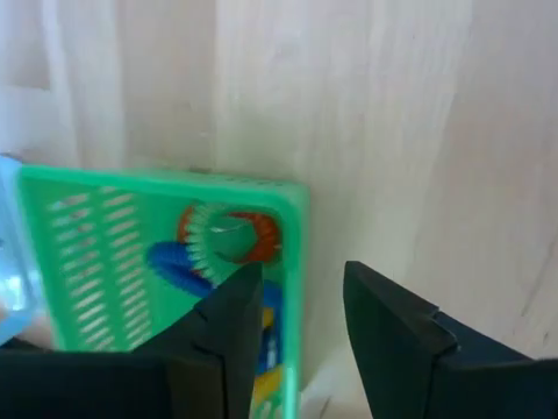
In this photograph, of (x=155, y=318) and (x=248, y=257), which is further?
(x=155, y=318)

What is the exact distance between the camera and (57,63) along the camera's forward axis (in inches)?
7.20

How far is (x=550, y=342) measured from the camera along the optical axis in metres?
0.152

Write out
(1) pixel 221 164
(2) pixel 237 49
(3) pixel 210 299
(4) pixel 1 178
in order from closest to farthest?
(3) pixel 210 299, (2) pixel 237 49, (1) pixel 221 164, (4) pixel 1 178

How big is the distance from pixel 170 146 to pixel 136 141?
0.064ft

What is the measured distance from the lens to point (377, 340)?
0.081 metres

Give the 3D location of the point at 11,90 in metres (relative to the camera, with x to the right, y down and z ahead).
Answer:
(-0.146, -0.065, 0.199)

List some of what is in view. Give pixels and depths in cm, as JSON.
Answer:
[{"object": "green basket", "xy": [102, 250], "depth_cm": 18.0}]

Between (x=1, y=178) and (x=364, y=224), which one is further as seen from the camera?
(x=1, y=178)

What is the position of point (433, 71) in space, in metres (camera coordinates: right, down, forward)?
(0.054, -0.048, 0.134)

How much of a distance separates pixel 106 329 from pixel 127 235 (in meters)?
0.051

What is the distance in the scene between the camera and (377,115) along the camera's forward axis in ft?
0.474

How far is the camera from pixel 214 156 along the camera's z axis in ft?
0.567

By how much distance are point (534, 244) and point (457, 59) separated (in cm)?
7.4

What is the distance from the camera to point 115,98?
179 mm

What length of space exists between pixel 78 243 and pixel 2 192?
0.086 metres

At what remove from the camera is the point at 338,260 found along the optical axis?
0.170 metres

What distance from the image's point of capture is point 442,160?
14.2 centimetres
